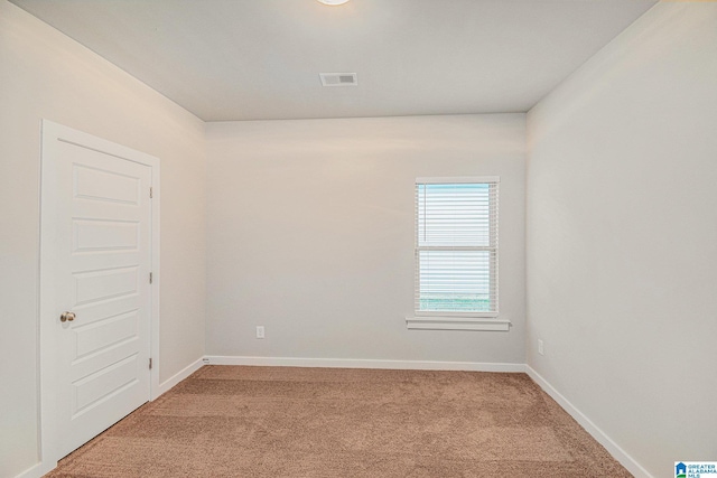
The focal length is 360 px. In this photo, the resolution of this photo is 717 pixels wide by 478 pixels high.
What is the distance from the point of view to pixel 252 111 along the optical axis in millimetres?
3664

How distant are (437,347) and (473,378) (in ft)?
1.52

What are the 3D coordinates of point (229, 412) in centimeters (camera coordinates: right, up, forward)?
(-103, -139, 288)

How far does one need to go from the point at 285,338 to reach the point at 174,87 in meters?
2.65

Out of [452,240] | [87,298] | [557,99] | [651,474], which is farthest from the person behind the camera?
[452,240]

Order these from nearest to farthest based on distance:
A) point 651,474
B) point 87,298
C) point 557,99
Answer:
point 651,474
point 87,298
point 557,99

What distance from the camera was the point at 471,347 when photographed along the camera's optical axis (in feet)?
12.5

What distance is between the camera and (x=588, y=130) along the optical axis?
259 cm

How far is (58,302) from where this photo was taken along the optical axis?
2.24 meters

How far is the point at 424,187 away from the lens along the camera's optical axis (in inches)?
151

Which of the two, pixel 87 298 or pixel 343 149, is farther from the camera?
pixel 343 149

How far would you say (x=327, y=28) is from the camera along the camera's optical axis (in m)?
2.19

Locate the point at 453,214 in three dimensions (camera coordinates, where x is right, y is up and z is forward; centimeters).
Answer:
(100, 26, 381)

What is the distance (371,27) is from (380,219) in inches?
79.0

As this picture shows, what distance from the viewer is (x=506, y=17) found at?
207cm

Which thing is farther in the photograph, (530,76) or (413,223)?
(413,223)

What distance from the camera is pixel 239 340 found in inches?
157

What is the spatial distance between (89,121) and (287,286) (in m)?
2.25

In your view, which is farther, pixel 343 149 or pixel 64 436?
pixel 343 149

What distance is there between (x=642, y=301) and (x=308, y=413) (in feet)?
7.90

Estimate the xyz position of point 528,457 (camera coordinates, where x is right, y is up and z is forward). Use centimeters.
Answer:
(108, -139, 230)

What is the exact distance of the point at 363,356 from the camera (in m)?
3.89

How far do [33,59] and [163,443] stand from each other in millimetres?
2521
